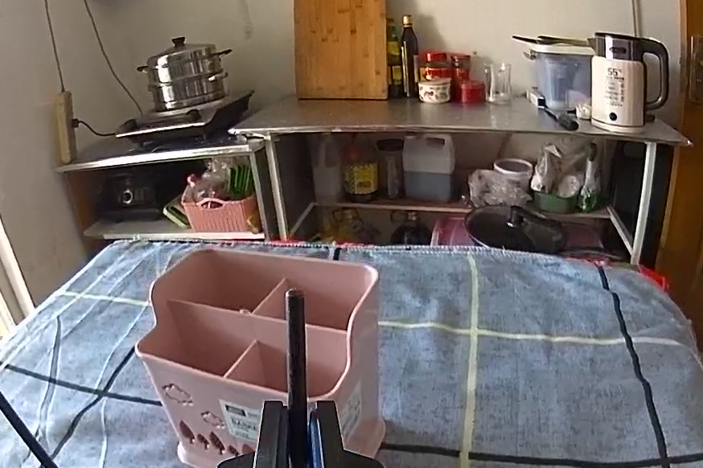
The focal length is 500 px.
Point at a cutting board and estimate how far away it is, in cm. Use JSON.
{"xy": [338, 12], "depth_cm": 136.1}
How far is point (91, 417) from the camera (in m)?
0.410
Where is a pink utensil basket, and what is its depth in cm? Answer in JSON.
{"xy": [213, 354], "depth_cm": 34.5}
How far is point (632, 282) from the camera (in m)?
0.459
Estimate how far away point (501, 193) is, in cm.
137.2
